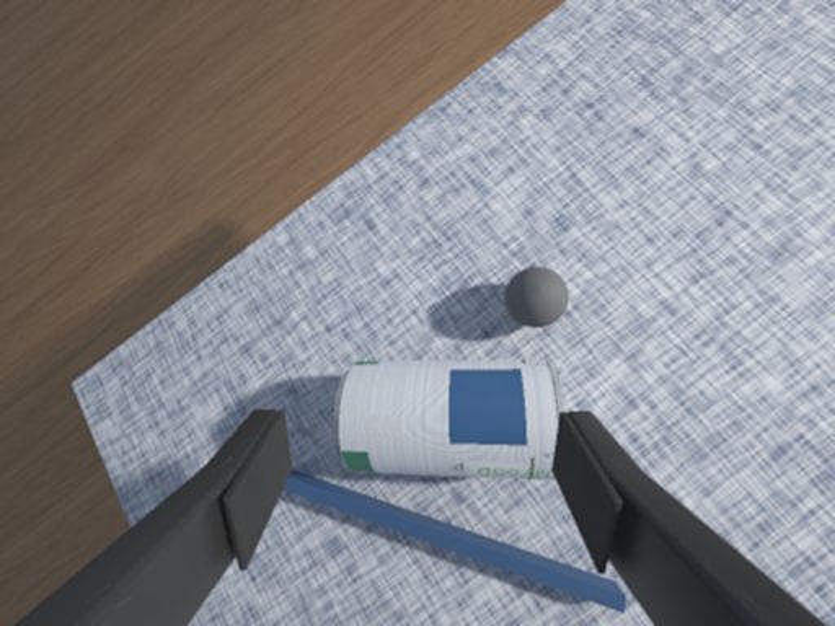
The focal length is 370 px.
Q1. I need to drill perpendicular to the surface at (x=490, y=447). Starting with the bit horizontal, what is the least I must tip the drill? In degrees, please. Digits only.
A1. 66

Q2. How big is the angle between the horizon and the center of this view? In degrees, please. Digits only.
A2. 75

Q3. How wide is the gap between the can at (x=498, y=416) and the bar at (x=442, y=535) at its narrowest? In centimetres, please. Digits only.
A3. 2.5

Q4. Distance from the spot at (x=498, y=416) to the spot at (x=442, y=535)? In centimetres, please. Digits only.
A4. 9.5

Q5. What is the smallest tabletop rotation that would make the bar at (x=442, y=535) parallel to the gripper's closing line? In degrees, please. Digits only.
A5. 14

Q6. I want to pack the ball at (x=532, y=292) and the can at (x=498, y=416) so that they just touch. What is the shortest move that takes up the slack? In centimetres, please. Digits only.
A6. 2.2

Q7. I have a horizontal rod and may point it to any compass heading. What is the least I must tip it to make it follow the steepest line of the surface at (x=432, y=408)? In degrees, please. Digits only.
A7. 10

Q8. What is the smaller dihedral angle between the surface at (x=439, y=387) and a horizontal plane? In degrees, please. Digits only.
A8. 31

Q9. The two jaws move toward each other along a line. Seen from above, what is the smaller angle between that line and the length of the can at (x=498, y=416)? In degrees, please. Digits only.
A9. 0

